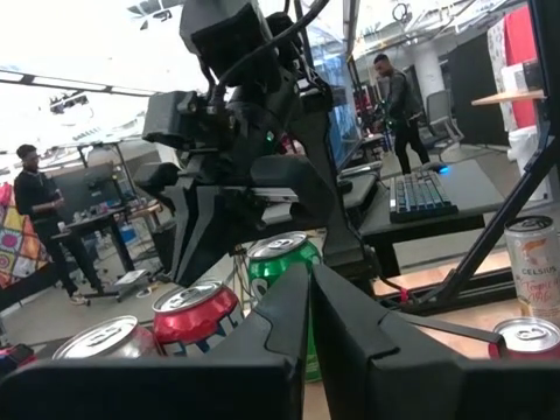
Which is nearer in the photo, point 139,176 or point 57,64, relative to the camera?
point 139,176

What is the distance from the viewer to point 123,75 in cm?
441.1

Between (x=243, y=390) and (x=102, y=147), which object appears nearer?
(x=243, y=390)

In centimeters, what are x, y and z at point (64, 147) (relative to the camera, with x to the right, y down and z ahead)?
(-276.0, -80.0, 477.9)

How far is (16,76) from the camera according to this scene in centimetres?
347.2

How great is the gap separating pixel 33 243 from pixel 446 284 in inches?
225.88

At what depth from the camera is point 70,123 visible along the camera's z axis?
4.845 meters

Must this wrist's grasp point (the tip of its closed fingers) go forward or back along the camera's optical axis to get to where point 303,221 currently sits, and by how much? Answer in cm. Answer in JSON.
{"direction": "forward", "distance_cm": 17.5}

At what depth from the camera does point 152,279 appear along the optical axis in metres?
3.989

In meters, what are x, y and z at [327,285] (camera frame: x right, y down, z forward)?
(0.011, 0.018, 0.089)

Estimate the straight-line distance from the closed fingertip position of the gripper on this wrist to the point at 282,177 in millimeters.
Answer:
137

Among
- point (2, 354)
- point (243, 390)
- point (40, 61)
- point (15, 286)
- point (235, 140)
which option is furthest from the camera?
point (15, 286)

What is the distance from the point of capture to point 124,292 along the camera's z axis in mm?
3946

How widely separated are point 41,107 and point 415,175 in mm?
5113

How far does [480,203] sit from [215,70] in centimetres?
82.9

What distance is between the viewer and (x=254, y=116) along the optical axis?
30.6cm

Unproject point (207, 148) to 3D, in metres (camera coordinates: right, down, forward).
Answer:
(-0.057, -0.048, 0.295)

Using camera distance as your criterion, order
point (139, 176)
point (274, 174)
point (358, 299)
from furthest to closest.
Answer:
1. point (139, 176)
2. point (274, 174)
3. point (358, 299)

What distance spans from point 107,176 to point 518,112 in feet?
13.110

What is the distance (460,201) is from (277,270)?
817 millimetres

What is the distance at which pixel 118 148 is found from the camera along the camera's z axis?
191.00 inches

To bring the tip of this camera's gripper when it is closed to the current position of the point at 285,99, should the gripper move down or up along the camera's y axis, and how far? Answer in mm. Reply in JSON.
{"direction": "up", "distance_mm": 115}

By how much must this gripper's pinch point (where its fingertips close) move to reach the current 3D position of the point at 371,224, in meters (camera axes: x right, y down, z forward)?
(0.227, 0.018, 0.869)

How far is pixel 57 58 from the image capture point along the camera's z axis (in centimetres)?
378.2

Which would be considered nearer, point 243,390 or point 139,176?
point 243,390

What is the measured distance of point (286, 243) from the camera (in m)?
0.329

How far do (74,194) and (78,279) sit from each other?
123.3cm
